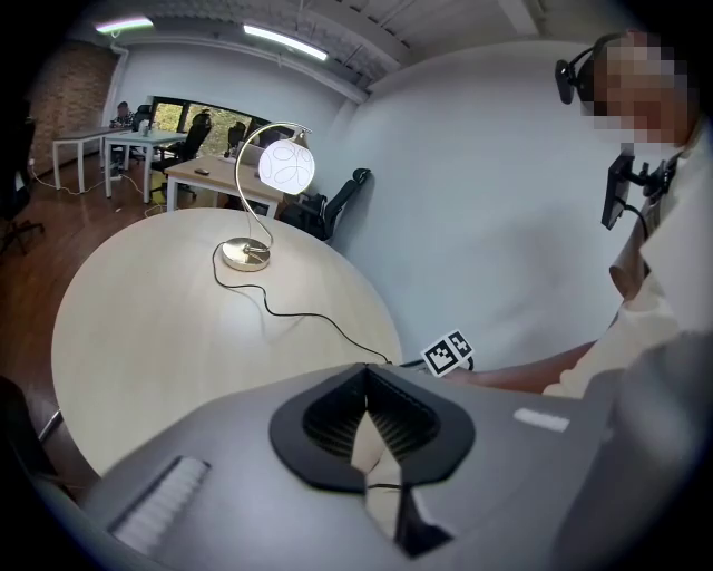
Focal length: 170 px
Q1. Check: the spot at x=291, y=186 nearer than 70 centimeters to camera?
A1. Yes.

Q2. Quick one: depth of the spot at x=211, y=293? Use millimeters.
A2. 330 millimeters.

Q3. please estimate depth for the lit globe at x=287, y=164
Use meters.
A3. 0.301 meters.

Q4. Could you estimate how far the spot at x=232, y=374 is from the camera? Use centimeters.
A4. 24.7 centimeters.

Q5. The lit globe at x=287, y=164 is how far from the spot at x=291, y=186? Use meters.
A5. 0.052 meters.

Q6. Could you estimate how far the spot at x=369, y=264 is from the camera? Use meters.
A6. 1.330 meters.

